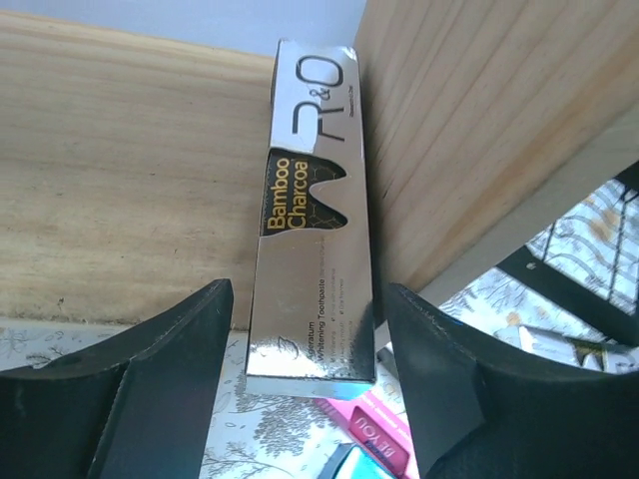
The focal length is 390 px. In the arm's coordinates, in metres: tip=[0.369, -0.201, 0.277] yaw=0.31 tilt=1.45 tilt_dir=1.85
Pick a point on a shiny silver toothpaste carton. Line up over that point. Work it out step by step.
Shiny silver toothpaste carton: pixel (312, 346)
Going straight down, the gripper lands at: (308, 290)
Gap right in the picture ~ 0.001 m
Gap up in the picture ~ -0.022 m
Picture right, in the arm's axes = (cos(yaw), sin(yaw)) = (cos(0.31), sin(0.31)) = (0.952, 0.305)
Picture up, in the arm's axes = (-sin(yaw), cos(yaw)) = (-0.305, 0.952)
Move = gap right * picture right + gap up * picture up = 0.001 * (0.952, 0.305) + (-0.022) * (-0.305, 0.952) = (0.008, -0.021) m
New position = tip + move = (0.369, -0.201) + (0.008, -0.021) = (0.377, -0.222) m
Length of the move = sqrt(0.008**2 + (-0.021)**2) = 0.022 m
Lined up to begin with (within 0.02 m)? 0.022 >= 0.02, so no
